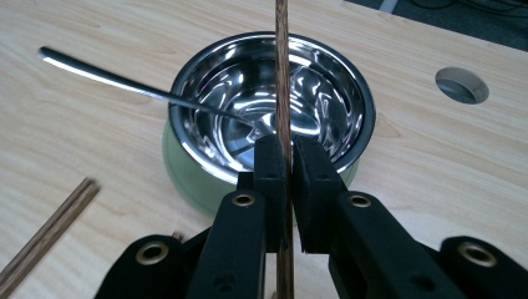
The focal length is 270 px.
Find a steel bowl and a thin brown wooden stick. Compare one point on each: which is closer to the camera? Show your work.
Steel bowl: at (226, 77), depth ≈ 21.7 cm
Thin brown wooden stick: at (26, 258), depth ≈ 17.0 cm
Comparison: 17.0 < 21.7
Answer: thin brown wooden stick
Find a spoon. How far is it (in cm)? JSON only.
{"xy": [127, 84], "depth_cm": 16.1}
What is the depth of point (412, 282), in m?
0.048
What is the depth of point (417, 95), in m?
0.257
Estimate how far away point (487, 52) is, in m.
0.291
